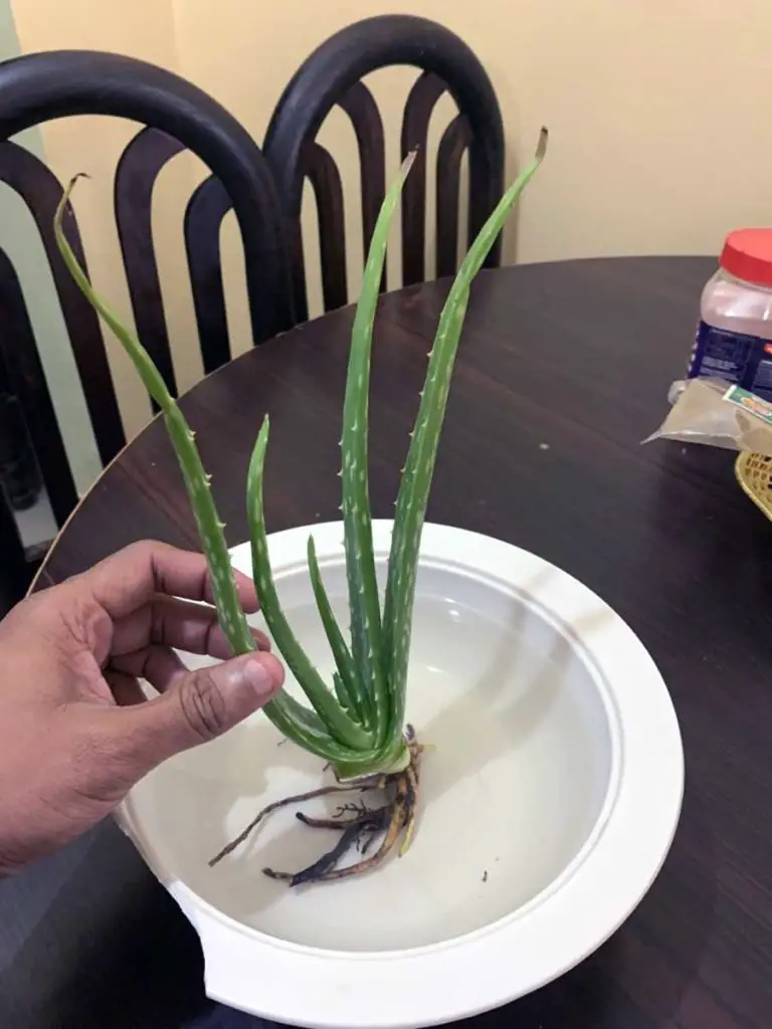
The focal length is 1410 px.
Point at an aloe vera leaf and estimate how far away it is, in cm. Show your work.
Location: (428, 450)
Endpoints: (391, 730), (544, 129)
Apparent size = sqrt((544 - 391)^2 + (730 - 129)^2) = 620 px
Actual size: about 24.8 cm
Distance = focal length * actual size / apparent size = 1410 * 24.8 / 620 = 56.4 cm
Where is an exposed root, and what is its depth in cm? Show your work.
Location: (351, 823)
Endpoints: (211, 866), (417, 792)
Apparent size = sqrt((417 - 211)^2 + (866 - 792)^2) = 219 px
Actual size: about 9.7 cm
Distance = focal length * actual size / apparent size = 1410 * 9.7 / 219 = 62.5 cm
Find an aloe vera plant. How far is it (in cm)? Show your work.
Location: (374, 628)
Endpoints: (338, 874), (404, 165)
Apparent size = sqrt((404 - 338)^2 + (874 - 165)^2) = 712 px
Actual size: about 29.3 cm
Distance = focal length * actual size / apparent size = 1410 * 29.3 / 712 = 58.0 cm
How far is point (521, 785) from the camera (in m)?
0.64
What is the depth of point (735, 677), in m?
0.69
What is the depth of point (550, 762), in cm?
64.2
